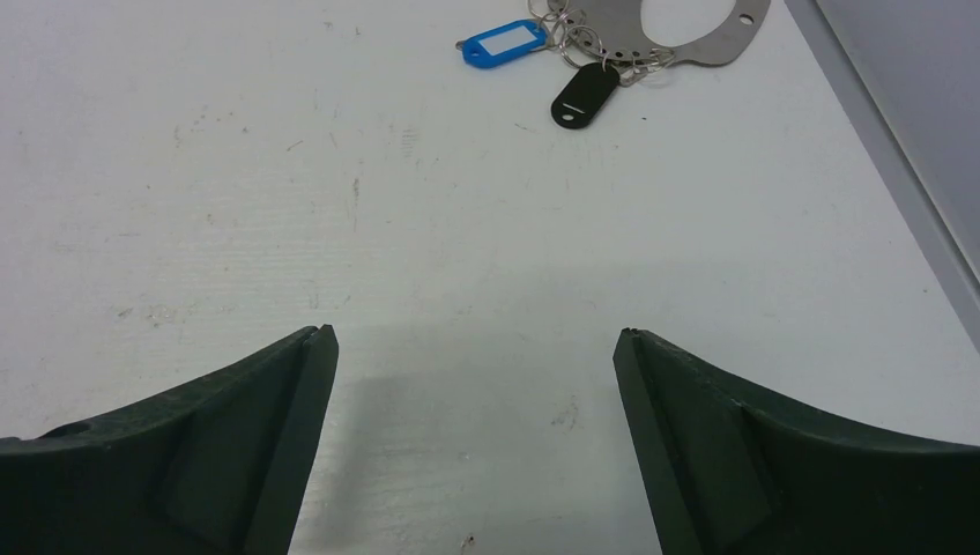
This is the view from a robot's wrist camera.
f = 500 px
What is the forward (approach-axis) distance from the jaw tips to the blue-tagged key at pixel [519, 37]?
Approximately 193 mm.

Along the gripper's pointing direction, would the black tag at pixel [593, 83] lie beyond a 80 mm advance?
Yep.

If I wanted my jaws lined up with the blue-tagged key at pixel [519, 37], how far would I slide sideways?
Right 21 mm.

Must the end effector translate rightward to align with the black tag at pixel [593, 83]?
Yep.

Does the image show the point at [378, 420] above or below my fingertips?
Below.

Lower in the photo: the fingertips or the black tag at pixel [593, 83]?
The fingertips.

